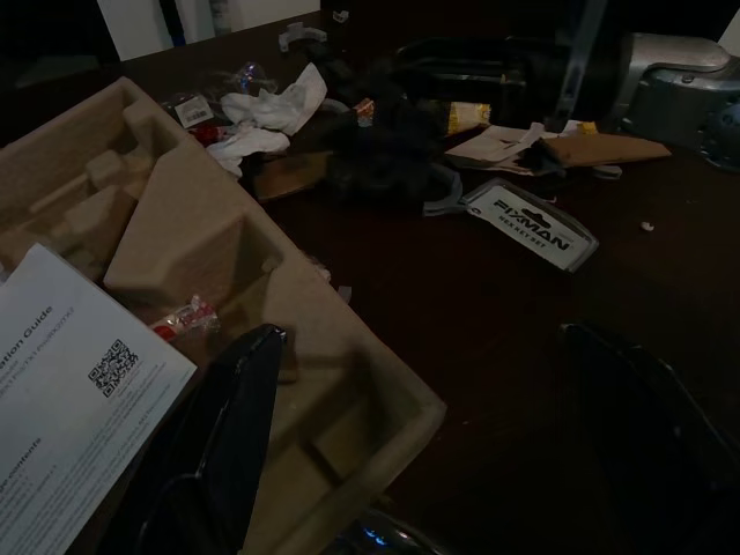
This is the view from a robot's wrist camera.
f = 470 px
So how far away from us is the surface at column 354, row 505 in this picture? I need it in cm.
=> About 15.8 centimeters.
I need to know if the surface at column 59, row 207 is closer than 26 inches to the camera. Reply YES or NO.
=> YES
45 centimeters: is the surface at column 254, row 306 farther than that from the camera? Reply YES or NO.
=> NO
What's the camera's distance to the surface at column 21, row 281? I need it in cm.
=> Approximately 21.5 centimeters.
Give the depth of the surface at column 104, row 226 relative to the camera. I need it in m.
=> 0.235 meters, roughly.
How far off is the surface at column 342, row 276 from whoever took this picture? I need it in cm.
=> That's 34.9 centimeters.
